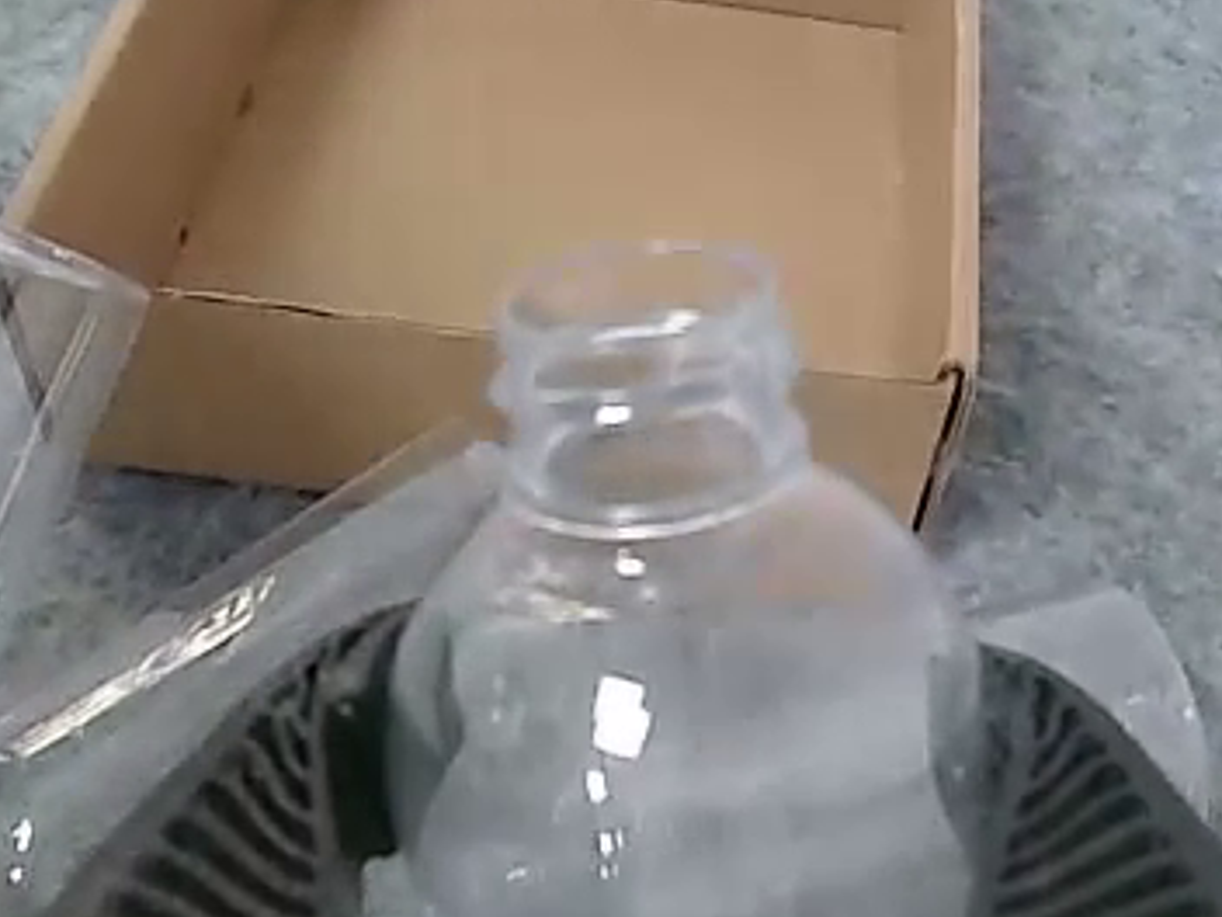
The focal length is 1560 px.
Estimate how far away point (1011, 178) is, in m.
0.350
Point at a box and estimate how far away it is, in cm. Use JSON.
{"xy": [220, 78], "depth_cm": 32.6}
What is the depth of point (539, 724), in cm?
11.2
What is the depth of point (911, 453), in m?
0.255
